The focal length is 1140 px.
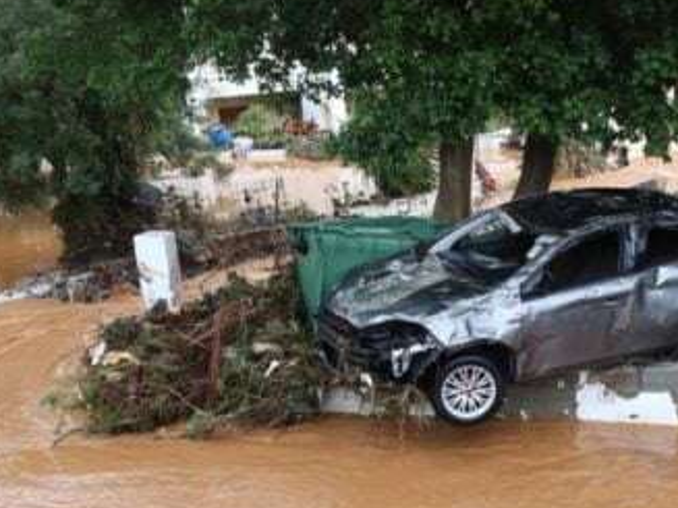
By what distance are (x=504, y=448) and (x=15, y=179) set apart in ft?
44.1

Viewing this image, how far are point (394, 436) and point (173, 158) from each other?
1362cm

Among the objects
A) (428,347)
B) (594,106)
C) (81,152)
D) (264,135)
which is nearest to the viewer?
(428,347)

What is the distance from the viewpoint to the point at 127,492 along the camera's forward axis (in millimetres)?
9079

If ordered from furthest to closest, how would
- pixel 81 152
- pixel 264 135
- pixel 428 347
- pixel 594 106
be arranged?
pixel 264 135 → pixel 81 152 → pixel 594 106 → pixel 428 347

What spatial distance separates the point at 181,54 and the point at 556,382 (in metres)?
5.67

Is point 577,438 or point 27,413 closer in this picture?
point 577,438

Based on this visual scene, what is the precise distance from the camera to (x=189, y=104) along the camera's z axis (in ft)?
75.3

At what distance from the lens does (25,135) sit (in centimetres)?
1938

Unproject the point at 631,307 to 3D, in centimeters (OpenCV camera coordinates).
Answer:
(246, 45, 935)

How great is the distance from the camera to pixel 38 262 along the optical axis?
23639 mm

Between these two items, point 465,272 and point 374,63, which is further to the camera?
point 374,63

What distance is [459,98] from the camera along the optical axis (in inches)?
431

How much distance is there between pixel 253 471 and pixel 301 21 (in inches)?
202

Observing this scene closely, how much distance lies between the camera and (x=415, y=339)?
8926 millimetres

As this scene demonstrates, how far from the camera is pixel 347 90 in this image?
39.4 ft

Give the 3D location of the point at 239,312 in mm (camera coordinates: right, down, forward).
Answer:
(-939, 562, 11081)

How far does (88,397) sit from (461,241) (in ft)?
12.2

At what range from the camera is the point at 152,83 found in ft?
42.6

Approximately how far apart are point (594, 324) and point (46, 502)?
457cm

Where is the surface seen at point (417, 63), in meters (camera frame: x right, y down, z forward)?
(0.76, -1.82, 10.95)

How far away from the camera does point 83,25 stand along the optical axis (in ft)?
46.1

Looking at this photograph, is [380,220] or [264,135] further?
[264,135]
